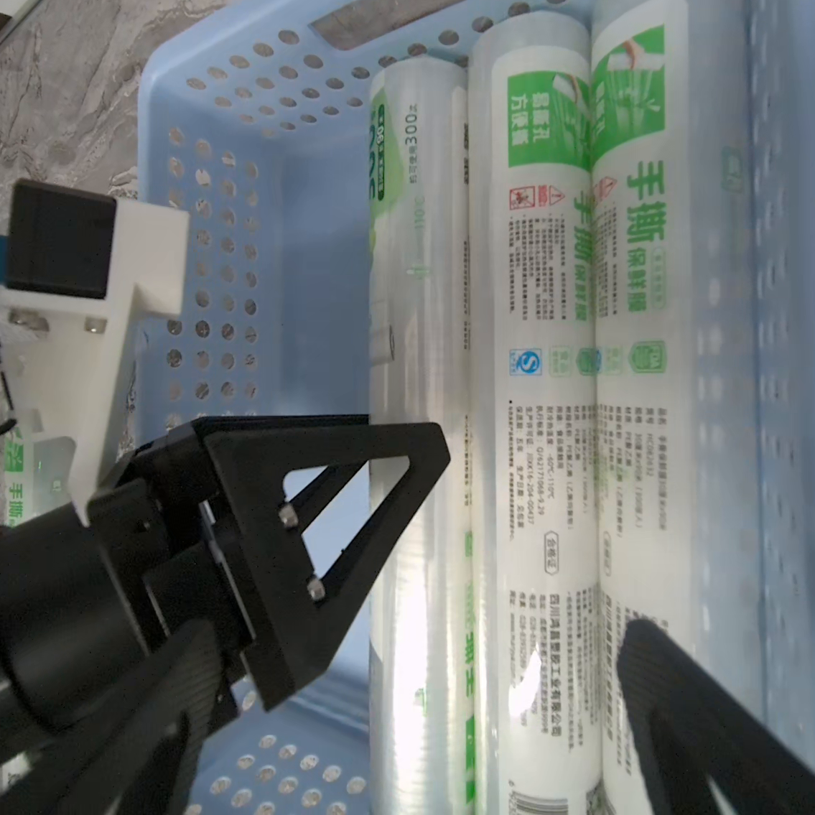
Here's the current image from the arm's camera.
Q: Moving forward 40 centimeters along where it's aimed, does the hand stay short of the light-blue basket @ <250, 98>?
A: no
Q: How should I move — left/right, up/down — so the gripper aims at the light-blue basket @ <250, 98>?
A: left by 9.0 centimeters, up by 9.6 centimeters
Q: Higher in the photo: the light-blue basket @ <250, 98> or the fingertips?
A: the light-blue basket @ <250, 98>
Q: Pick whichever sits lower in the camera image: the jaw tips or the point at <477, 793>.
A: the point at <477, 793>
